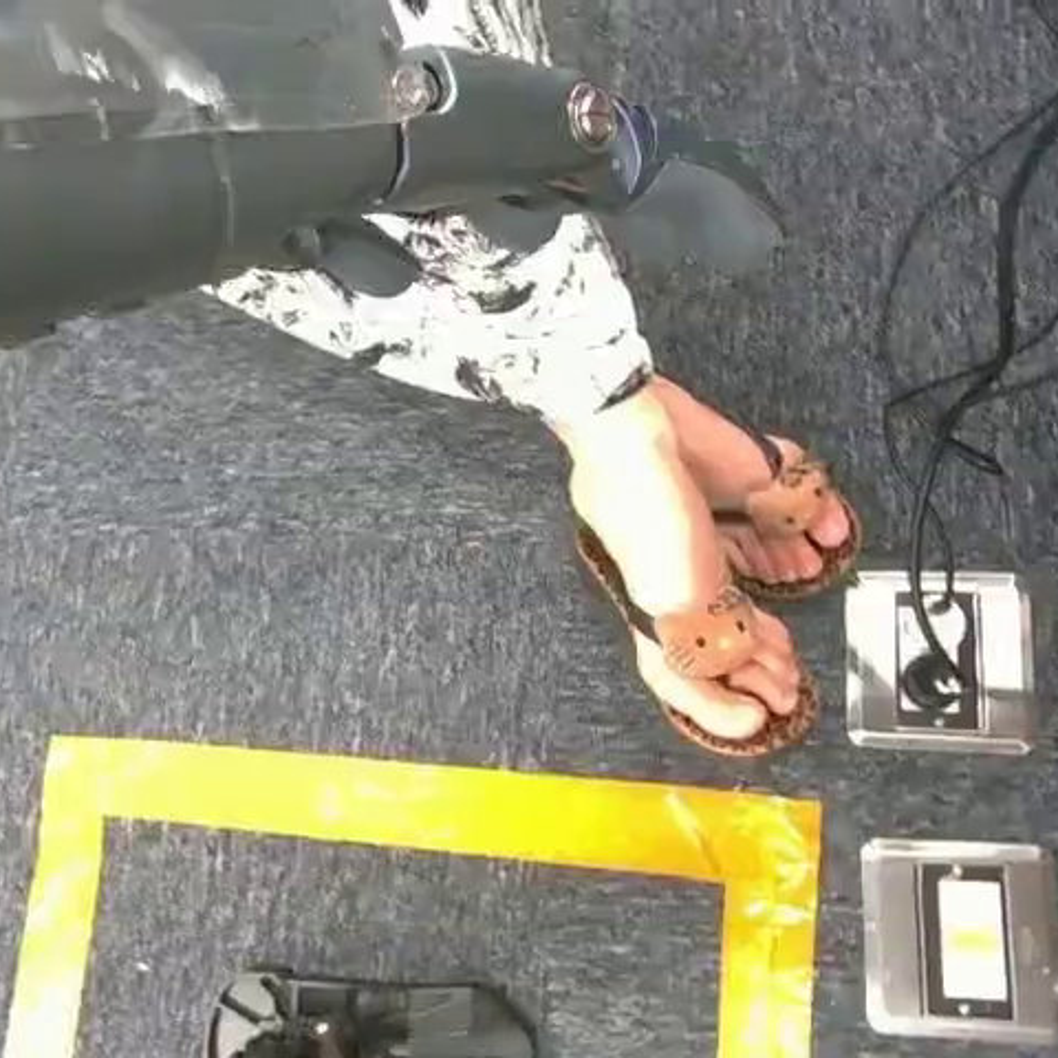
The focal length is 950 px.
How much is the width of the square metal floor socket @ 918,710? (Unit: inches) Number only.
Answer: 4.7
